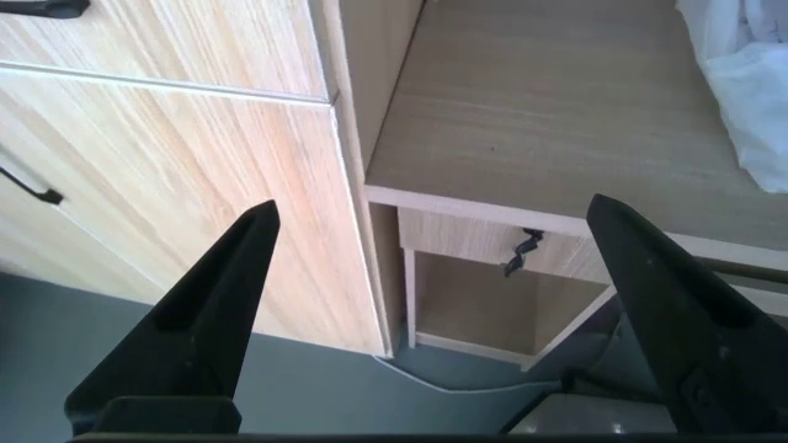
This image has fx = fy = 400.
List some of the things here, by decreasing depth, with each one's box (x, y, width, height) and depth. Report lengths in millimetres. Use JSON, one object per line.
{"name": "wooden cabinet", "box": [366, 0, 422, 365], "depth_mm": 437}
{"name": "white plastic bag", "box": [677, 0, 111, 192], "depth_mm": 374}
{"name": "wooden cabinet", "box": [0, 0, 332, 101], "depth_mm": 264}

